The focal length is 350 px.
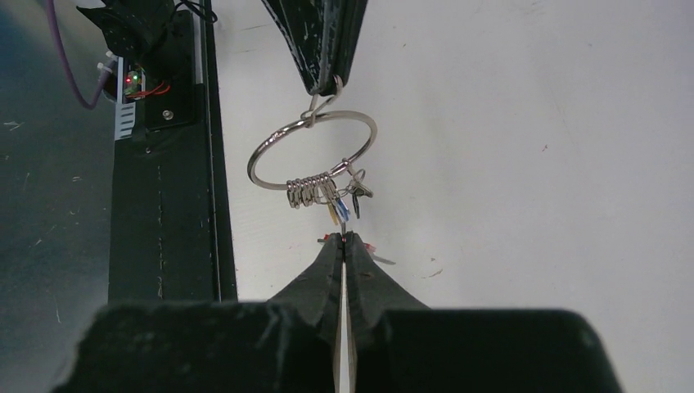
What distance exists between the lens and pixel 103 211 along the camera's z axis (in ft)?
1.485

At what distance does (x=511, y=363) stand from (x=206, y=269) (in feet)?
1.443

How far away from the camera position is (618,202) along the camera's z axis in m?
0.420

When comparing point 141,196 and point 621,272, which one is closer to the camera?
point 621,272

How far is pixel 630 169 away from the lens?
1.415 feet

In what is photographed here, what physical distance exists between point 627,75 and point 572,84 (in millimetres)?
75

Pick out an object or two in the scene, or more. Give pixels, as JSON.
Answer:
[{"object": "keyring", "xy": [311, 121]}]

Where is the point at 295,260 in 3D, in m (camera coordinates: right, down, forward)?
(-0.062, 0.073, 0.420)

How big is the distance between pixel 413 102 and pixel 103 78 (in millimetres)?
448

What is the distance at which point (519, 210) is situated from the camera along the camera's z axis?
0.424m

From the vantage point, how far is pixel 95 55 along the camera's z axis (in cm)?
53.0

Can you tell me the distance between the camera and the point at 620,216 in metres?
0.415

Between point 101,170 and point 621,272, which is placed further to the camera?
point 101,170

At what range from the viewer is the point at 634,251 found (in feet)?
1.319

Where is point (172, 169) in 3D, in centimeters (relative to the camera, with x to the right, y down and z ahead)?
(-23.1, -4.0, 46.4)

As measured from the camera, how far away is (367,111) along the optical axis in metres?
0.475

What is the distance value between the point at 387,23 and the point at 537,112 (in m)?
0.245
